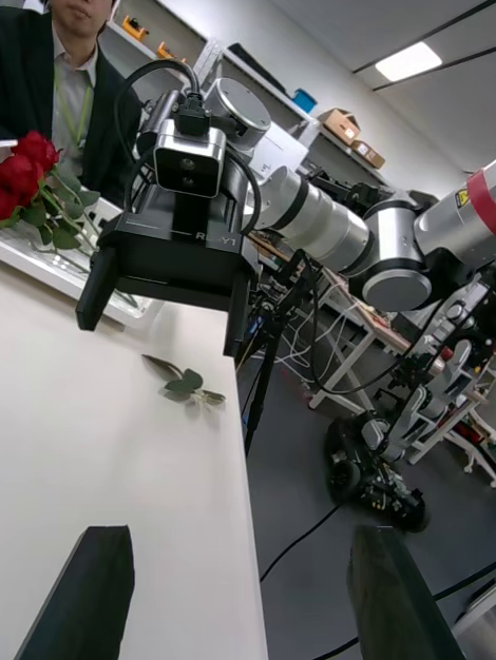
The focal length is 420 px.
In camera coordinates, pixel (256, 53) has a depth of 199 inches.
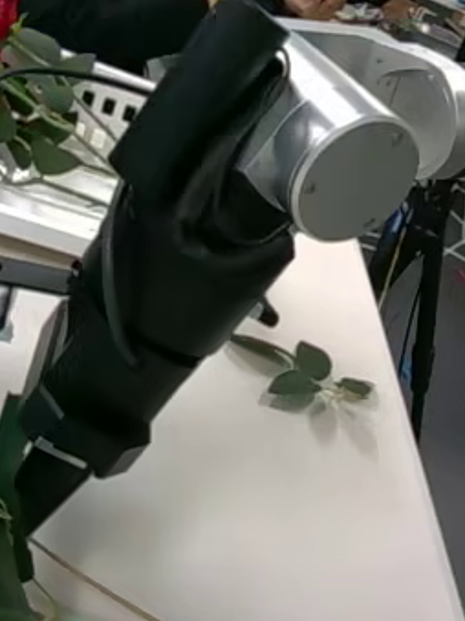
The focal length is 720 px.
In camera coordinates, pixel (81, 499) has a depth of 18 inches.
